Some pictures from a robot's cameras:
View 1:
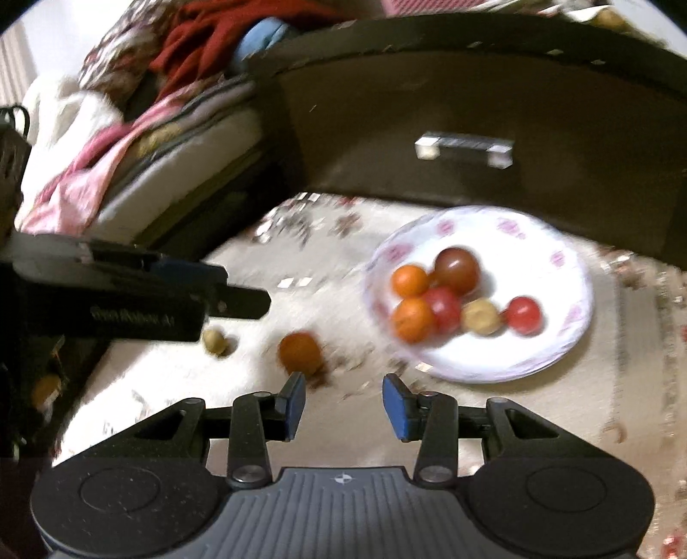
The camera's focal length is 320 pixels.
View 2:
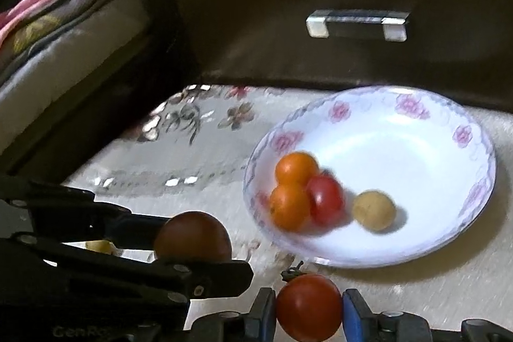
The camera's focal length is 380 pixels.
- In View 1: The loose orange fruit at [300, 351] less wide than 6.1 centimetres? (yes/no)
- yes
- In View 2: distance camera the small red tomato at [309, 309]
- 13.1 centimetres
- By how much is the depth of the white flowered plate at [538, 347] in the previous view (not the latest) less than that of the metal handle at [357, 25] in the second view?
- 10.9 centimetres
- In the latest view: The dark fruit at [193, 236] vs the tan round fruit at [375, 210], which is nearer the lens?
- the dark fruit
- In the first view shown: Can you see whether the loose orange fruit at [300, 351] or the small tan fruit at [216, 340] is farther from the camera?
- the small tan fruit
